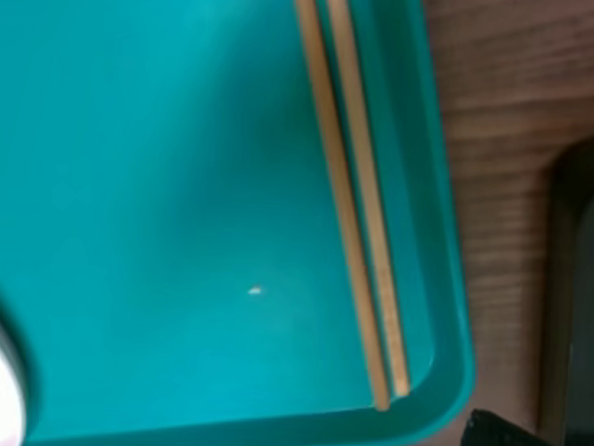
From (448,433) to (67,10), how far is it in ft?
0.875

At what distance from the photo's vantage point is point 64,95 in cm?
21.2

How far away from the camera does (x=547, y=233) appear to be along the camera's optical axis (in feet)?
0.760

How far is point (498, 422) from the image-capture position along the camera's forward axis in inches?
3.56

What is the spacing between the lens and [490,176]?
0.737 feet

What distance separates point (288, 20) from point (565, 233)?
125 mm

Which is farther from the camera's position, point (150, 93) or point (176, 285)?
point (176, 285)

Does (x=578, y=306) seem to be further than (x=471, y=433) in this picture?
Yes

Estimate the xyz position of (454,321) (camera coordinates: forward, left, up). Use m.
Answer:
(0.239, -0.066, -0.042)

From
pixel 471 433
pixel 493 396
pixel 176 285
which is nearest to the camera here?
pixel 471 433

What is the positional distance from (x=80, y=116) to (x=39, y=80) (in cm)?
2.2

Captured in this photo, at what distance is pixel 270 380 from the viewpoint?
272mm

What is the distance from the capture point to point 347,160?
0.726ft

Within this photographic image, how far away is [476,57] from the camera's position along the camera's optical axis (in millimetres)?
206

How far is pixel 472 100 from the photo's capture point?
212mm

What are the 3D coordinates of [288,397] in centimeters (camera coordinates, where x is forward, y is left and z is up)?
(27.6, 0.5, -9.2)

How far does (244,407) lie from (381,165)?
0.149 m

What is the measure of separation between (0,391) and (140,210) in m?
0.144

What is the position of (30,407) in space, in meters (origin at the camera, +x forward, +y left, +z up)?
(0.291, 0.160, -0.111)

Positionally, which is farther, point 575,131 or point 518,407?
point 518,407

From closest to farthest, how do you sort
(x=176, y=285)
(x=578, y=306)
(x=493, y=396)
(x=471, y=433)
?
(x=471, y=433) < (x=578, y=306) < (x=176, y=285) < (x=493, y=396)

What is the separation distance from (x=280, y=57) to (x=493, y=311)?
0.477 ft

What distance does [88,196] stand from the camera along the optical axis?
9.11 inches
